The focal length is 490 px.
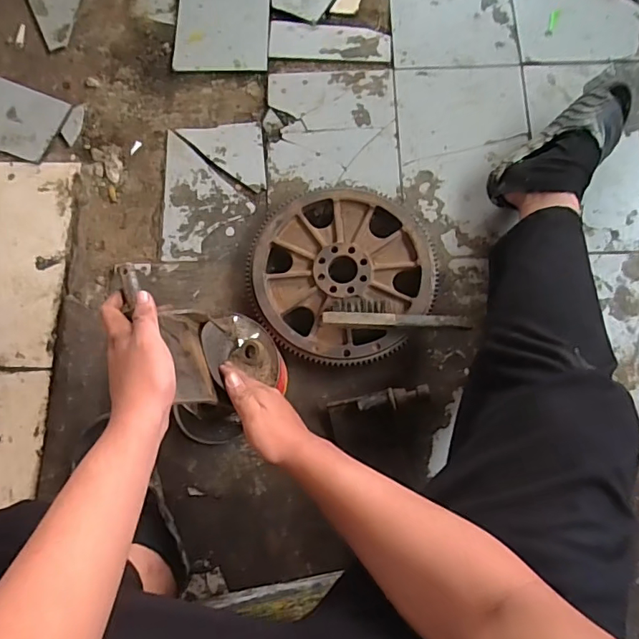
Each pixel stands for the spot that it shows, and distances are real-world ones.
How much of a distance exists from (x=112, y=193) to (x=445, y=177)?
603 mm

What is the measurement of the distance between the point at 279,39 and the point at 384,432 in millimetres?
744

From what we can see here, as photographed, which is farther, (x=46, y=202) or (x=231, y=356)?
(x=46, y=202)

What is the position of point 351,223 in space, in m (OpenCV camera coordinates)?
(0.054, -0.162, 0.825)

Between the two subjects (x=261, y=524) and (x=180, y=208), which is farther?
(x=180, y=208)

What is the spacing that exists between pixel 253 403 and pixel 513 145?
65.3 centimetres

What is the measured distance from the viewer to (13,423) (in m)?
0.809

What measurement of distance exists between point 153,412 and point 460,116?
752 millimetres

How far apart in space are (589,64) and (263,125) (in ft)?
1.985

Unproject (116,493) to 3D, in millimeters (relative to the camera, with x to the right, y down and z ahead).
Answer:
(-163, 140, 391)

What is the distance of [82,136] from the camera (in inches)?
35.51

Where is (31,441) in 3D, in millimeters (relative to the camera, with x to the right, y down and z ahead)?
(-475, 202, 803)

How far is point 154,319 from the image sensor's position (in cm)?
46.7

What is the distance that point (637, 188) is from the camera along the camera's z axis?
842 mm

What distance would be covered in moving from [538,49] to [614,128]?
0.230m

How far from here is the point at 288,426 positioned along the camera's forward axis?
548 mm

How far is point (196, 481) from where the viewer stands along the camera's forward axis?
774mm

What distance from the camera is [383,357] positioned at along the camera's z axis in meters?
0.779

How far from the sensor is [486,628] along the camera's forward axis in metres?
0.374

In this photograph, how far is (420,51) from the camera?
3.001 feet

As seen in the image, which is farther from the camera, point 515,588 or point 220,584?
point 220,584

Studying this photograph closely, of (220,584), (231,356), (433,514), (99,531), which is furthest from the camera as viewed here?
(220,584)

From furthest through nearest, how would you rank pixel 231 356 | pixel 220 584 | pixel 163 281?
pixel 163 281
pixel 220 584
pixel 231 356
